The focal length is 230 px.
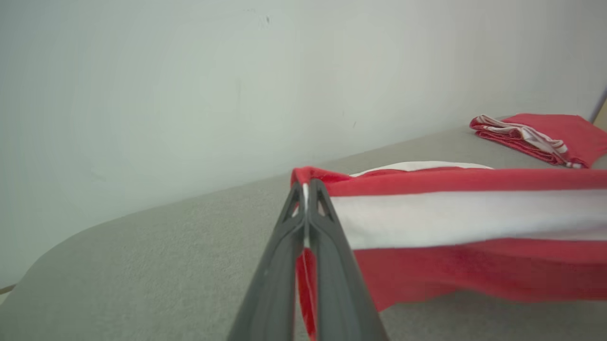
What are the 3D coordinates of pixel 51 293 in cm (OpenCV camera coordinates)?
(-26.6, 14.0, 23.0)

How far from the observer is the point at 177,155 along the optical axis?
460 mm

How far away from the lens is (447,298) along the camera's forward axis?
0.607 ft

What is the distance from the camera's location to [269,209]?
0.978 ft

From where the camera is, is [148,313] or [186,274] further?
[186,274]

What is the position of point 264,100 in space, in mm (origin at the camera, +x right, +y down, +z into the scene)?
(-72, -127, 470)

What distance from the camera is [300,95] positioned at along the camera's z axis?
1.609ft

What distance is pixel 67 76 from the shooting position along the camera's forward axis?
0.35m

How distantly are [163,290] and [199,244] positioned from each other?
0.06 m

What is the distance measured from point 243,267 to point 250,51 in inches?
14.53

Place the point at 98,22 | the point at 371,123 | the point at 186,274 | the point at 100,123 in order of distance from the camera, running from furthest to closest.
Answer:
the point at 371,123
the point at 100,123
the point at 98,22
the point at 186,274

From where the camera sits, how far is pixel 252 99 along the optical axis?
1.517 ft

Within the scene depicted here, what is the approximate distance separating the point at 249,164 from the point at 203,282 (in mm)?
319

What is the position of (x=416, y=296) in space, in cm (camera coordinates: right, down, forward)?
(9.6, 11.1, 18.9)

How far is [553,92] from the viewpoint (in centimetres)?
76.5

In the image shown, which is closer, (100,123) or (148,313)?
(148,313)

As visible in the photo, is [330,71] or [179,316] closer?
[179,316]

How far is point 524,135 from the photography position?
37.1 cm

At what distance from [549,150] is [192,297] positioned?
52.1 centimetres

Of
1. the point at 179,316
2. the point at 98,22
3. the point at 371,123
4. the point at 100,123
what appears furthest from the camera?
the point at 371,123

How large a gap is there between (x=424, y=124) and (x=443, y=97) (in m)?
0.09

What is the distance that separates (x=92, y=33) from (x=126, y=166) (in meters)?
0.23

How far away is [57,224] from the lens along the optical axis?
436 mm
